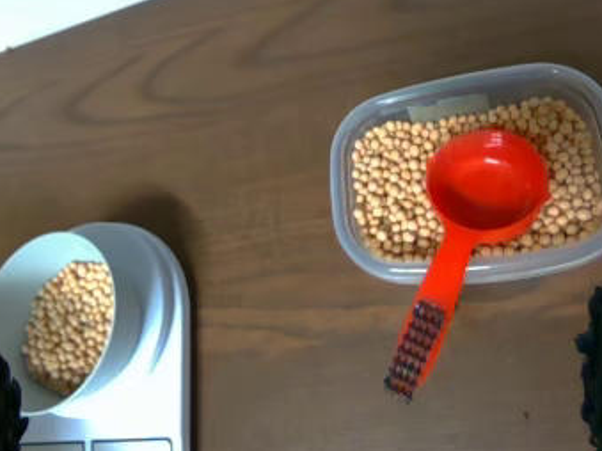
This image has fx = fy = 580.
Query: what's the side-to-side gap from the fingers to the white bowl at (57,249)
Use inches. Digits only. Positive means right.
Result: -6.4
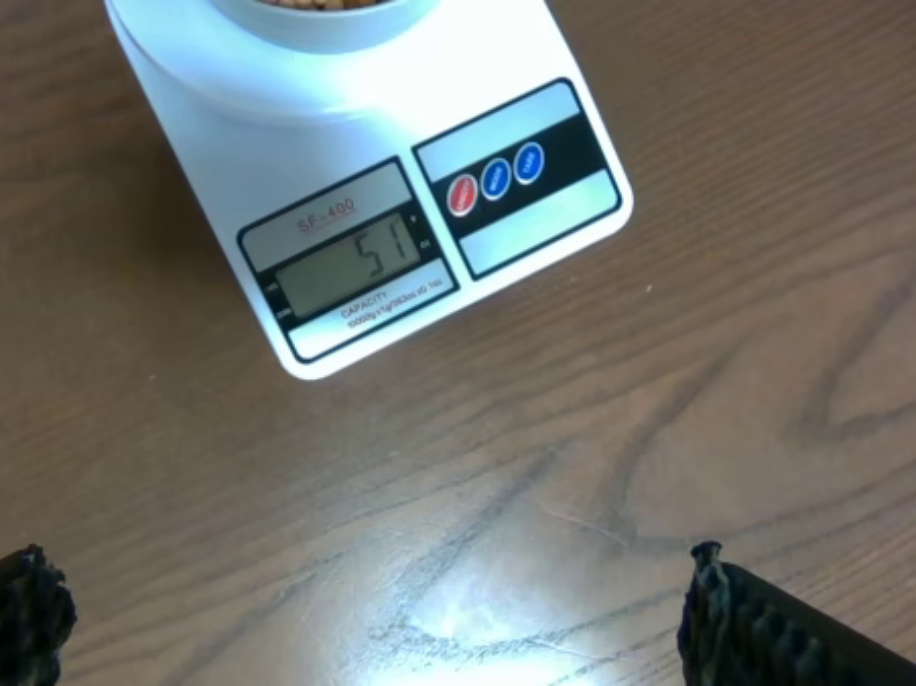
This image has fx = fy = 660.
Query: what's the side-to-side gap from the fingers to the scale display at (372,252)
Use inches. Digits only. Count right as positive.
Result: -0.1
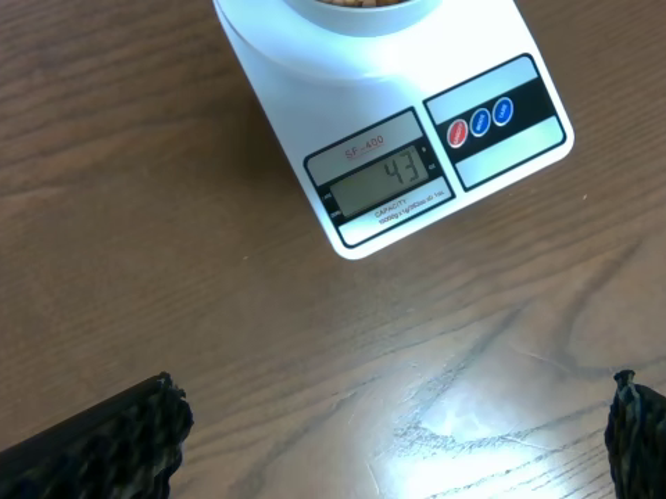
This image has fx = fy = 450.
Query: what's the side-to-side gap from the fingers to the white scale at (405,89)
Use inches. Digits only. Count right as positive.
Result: 0.1
